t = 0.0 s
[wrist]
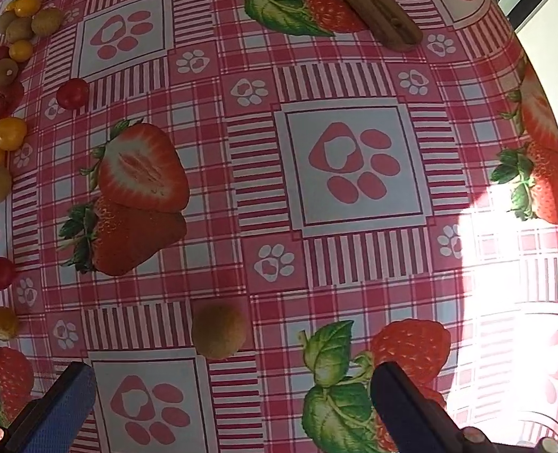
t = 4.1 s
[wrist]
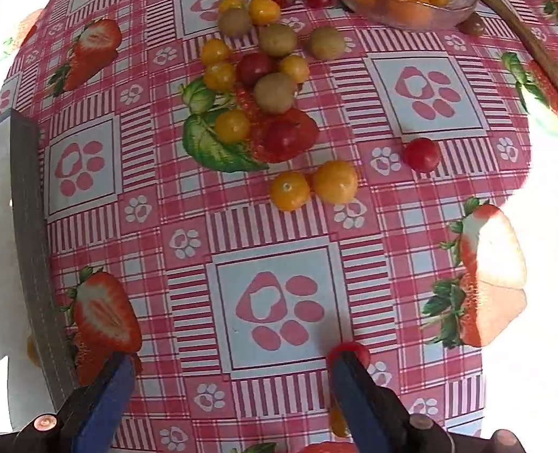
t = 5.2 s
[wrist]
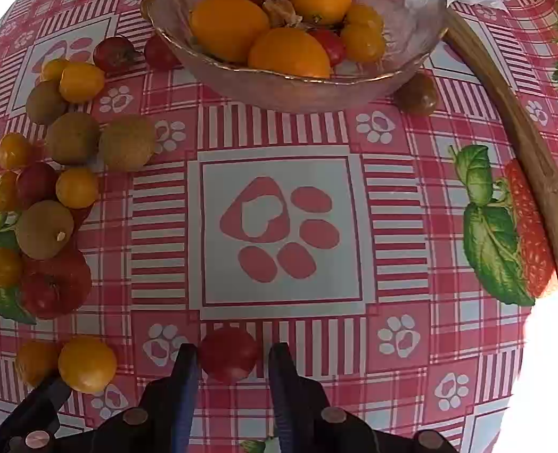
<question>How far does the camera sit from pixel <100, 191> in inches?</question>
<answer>It's roughly 5.4 in from the lens.</answer>
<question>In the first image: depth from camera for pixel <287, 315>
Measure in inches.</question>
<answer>I'd estimate 6.2 in.</answer>
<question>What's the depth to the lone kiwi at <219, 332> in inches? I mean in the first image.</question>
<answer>It's 5.4 in away.</answer>
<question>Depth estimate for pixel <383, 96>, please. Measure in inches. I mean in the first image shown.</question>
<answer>Pixel <383, 96> sits about 6.8 in away.</answer>
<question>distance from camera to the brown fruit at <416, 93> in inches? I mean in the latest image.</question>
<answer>Roughly 5.3 in from the viewpoint.</answer>
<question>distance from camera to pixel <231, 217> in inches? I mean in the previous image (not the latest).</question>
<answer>Its depth is about 7.5 in.</answer>
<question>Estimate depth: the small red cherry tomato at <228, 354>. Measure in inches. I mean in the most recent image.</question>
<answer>The depth is 4.4 in.</answer>
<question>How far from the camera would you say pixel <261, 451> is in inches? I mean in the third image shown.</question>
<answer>4.5 in.</answer>
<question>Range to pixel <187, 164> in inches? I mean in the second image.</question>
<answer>Close to 7.9 in.</answer>
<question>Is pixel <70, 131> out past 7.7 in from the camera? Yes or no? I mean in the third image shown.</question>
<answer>No</answer>
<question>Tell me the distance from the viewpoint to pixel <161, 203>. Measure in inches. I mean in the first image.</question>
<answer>The depth is 6.5 in.</answer>
